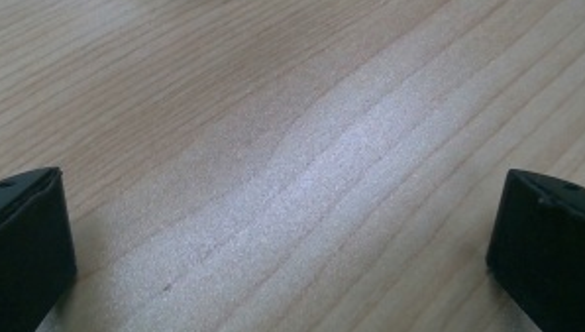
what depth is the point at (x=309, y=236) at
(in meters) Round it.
The depth is 0.10 meters.
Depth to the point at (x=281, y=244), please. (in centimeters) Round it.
Maybe 10 centimeters.
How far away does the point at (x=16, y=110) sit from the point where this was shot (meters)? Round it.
0.11 meters or so.
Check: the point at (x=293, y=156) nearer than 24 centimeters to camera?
Yes.
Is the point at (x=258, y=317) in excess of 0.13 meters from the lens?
No.
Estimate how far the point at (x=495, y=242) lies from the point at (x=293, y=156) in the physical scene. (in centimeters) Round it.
~5 centimeters
